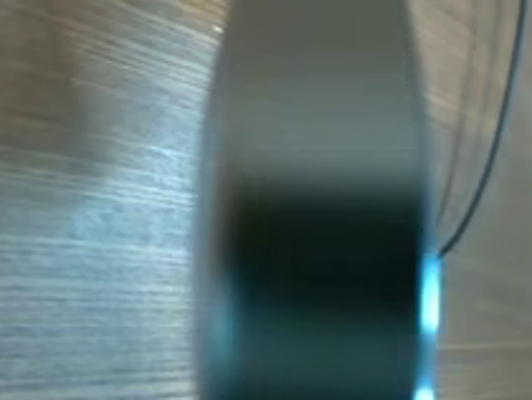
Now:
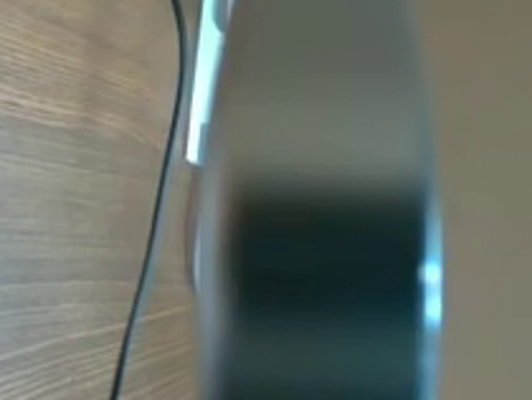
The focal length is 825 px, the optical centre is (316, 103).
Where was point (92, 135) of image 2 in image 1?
[467, 134]
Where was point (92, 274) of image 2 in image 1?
[457, 283]
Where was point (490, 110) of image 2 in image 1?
out of view
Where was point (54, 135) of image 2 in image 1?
[434, 127]
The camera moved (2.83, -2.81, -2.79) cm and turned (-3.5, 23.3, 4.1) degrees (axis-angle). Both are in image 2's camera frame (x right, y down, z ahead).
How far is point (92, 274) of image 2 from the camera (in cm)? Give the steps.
In image 1: (457, 283)
Lens distortion: small
With the camera's turn undone = (457, 283) rotated by (3.5, -23.3, -4.1) degrees = (128, 234)
Shift in y = 234 − 274 = -40 px
Pixels from centre = 234 − 103 = 131 px
Depth = (focal length × move down − pixels from centre × move ahead) / shift = (825 × (-2.81) − 131 × (-2.79)) / (-40) = (-2318.25 − (-365.49)) / (-40) = -1952.76 / (-40) = 48.8 cm
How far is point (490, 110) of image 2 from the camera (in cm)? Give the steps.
In image 1: out of view, so can't triangulate
Depth ≈ 99.0 cm
